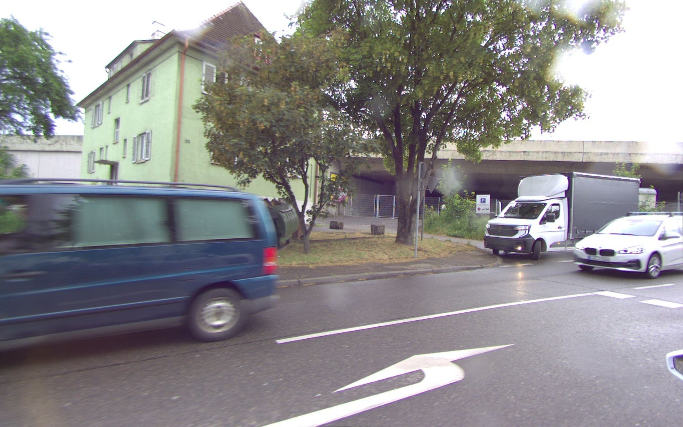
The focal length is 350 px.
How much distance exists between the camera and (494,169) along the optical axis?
34078 mm

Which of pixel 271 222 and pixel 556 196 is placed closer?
pixel 271 222

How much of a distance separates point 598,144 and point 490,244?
79.4 feet

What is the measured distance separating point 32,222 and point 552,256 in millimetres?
14117

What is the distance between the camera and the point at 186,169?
15.2 m

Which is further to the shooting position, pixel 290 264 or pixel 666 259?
pixel 666 259

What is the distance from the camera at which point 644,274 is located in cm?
894

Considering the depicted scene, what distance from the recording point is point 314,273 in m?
8.29

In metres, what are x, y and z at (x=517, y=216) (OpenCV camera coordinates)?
(6.45, 0.03, 13.00)

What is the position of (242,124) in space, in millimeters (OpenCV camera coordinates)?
(-2335, -2027, 8080)

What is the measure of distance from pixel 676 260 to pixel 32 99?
19.2 meters

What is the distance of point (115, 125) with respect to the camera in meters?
19.9

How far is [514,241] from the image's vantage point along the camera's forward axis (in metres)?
12.8

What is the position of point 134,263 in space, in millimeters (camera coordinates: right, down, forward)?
(-2306, 498, 3853)

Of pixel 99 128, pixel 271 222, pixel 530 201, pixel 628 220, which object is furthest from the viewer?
pixel 99 128

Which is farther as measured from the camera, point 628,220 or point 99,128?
point 99,128

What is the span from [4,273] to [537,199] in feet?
49.3

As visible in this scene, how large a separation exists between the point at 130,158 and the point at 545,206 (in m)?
19.3

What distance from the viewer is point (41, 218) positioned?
15.5 feet

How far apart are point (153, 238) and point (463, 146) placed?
641 inches

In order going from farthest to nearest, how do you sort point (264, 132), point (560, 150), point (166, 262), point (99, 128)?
point (560, 150) > point (99, 128) > point (264, 132) > point (166, 262)

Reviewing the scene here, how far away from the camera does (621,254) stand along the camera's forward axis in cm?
931

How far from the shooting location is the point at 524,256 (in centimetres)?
1284
